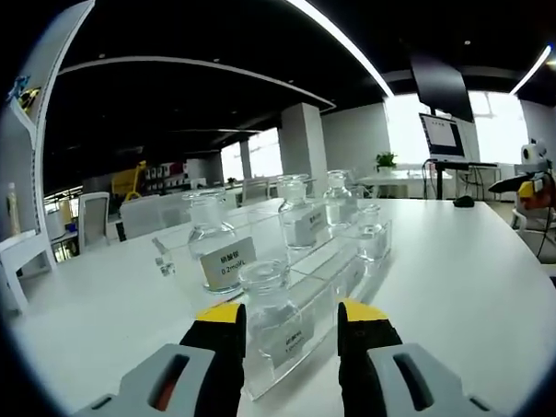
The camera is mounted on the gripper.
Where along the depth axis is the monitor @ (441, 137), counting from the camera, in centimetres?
68.5 centimetres
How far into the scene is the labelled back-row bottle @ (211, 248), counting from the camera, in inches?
5.6 inches
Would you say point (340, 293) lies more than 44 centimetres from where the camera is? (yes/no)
No
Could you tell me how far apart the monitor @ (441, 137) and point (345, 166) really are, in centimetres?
448.7 centimetres
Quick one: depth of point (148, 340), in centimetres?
15.7 centimetres
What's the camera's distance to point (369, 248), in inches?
10.1 inches
